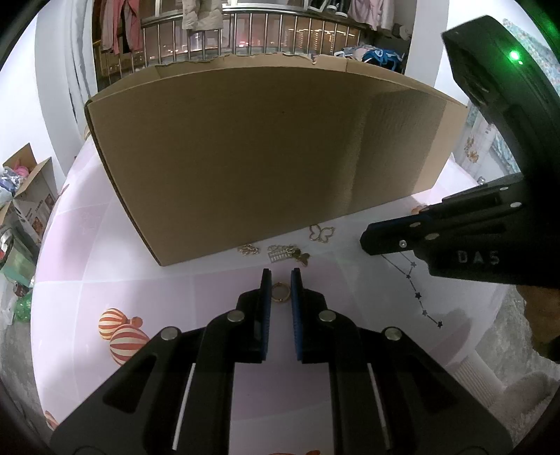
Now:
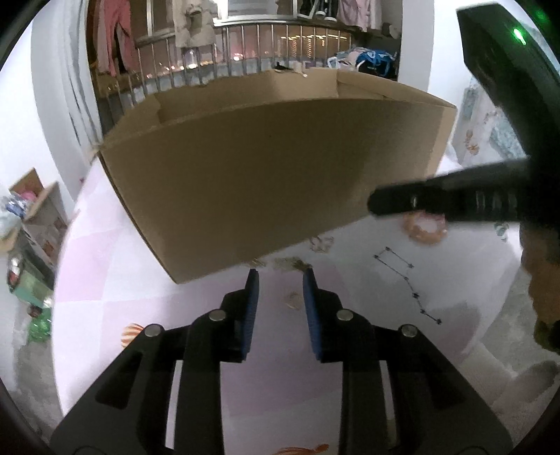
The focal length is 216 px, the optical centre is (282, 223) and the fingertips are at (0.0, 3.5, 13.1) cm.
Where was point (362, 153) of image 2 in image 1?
[369, 140]
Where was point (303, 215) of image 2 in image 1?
[308, 200]
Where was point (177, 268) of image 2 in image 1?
[163, 250]
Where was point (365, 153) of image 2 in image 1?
[372, 141]
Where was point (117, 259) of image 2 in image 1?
[101, 237]
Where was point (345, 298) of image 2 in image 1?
[343, 294]
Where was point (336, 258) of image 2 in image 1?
[336, 249]
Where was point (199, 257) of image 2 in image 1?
[189, 237]
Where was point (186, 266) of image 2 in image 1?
[173, 248]
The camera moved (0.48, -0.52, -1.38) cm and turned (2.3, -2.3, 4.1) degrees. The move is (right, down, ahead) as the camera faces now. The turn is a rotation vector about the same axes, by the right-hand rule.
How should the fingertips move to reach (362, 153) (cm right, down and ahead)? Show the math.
In image 1: (369, 140)
Lens distortion: too large to triangulate
Depth by eye ≈ 13.2 cm
Right of the camera ≈ 5.4 cm
Down from the camera ≈ -4.7 cm
Offset = (right, down, depth) - fingertips = (5.4, -4.7, 13.2) - (0.0, 3.5, 13.1) = (5.4, -8.2, 0.1) cm
Between the fingers? no
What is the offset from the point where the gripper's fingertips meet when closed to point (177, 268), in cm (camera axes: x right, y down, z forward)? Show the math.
In image 1: (163, 250)
Lens distortion: too large to triangulate
Depth by eye ≈ 13.4 cm
Right of the camera ≈ -7.2 cm
Down from the camera ≈ 3.1 cm
Offset = (right, down, depth) - fingertips = (-7.2, 3.1, 13.4) - (0.0, 3.5, 13.1) = (-7.2, -0.4, 0.3) cm
Between the fingers? no
